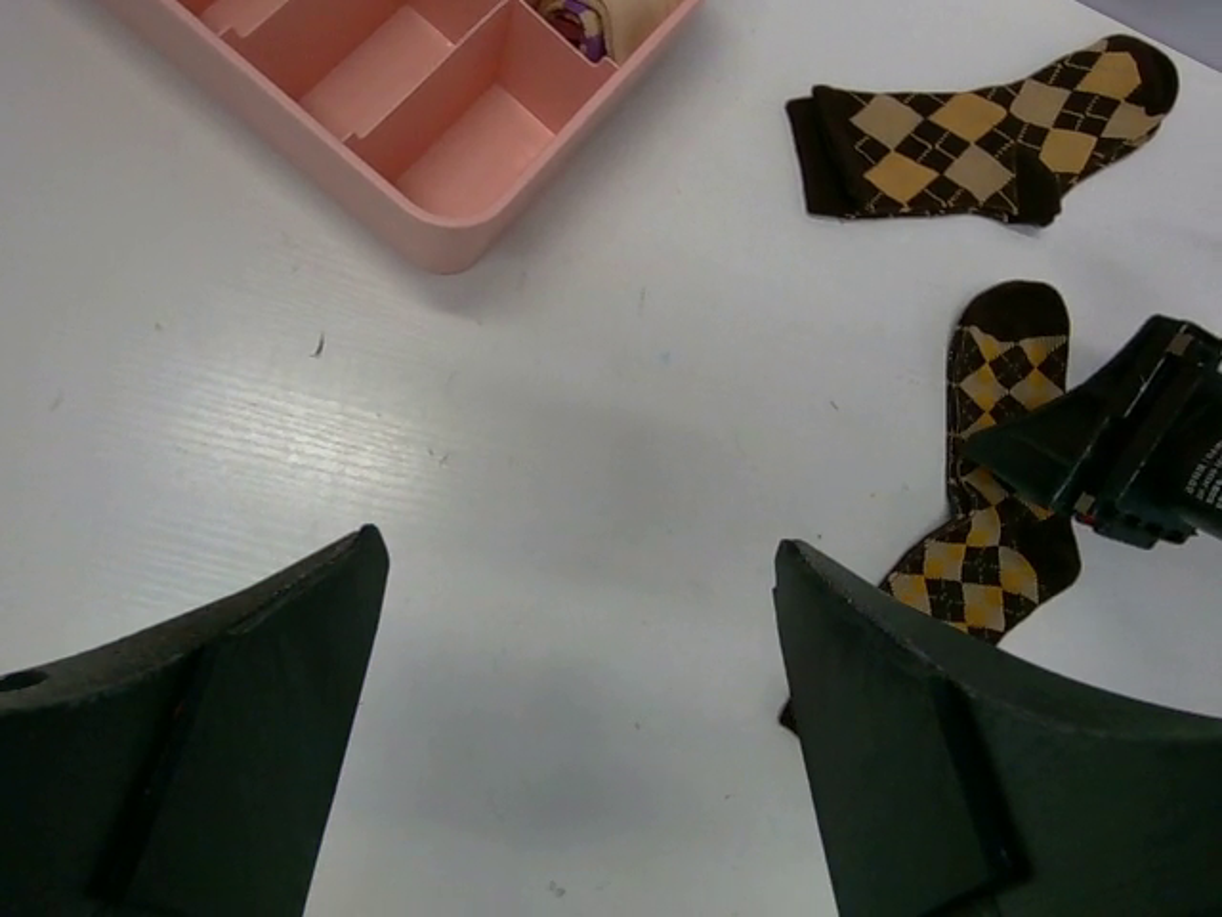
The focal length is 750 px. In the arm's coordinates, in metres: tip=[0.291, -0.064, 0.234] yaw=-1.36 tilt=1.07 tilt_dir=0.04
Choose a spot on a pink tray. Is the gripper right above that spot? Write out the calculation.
Pink tray: at (430, 113)
Where the gripper would land: (460, 572)
Gap right in the picture ≈ -0.027 m
Gap up in the picture ≈ 0.211 m
Picture right, in the arm's axes = (cos(yaw), sin(yaw)) = (cos(-1.36), sin(-1.36)) = (0.209, -0.978)
Picture up, in the arm's axes = (-sin(yaw), cos(yaw)) = (0.978, 0.209)
Move = gap right · picture right + gap up · picture up = -0.027 · (0.209, -0.978) + 0.211 · (0.978, 0.209) = (0.201, 0.071) m
New position = tip + move = (0.291, -0.064) + (0.201, 0.071) = (0.492, 0.007) m
Length of the move = √(0.201² + 0.071²) = 0.213 m
Lined up (within 0.02 m)? 0.213 ≥ 0.02, so no
